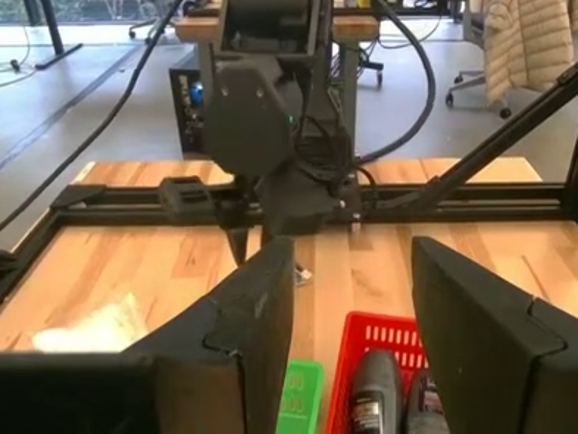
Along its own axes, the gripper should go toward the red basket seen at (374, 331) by 4.3 cm right and 23.6 cm down.
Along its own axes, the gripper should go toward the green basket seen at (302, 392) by 2.2 cm left and 24.4 cm down.
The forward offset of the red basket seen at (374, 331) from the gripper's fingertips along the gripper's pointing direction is 27.2 cm.
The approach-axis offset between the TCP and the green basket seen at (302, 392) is 20.7 cm.
